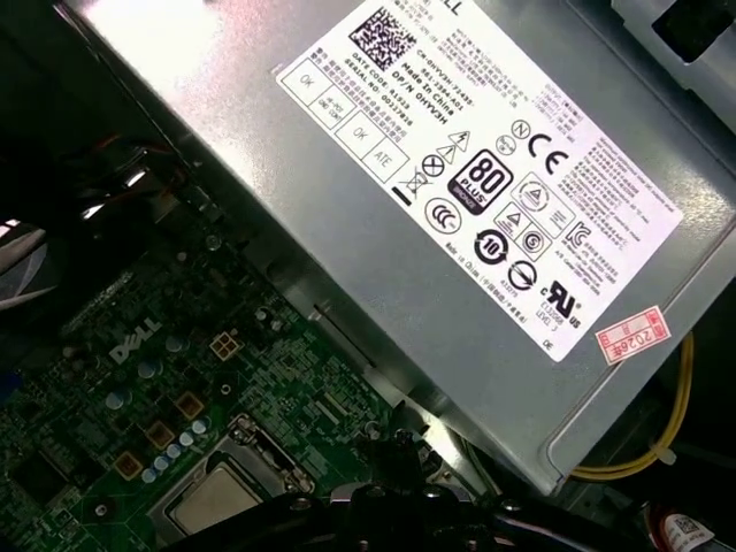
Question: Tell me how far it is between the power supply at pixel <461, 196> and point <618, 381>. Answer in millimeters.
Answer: about 48 millimetres

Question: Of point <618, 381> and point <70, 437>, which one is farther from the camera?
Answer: point <70, 437>

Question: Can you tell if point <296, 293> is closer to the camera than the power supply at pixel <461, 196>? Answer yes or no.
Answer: no

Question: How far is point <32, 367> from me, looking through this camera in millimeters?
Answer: about 207 millimetres

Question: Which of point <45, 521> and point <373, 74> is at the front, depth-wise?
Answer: point <373, 74>

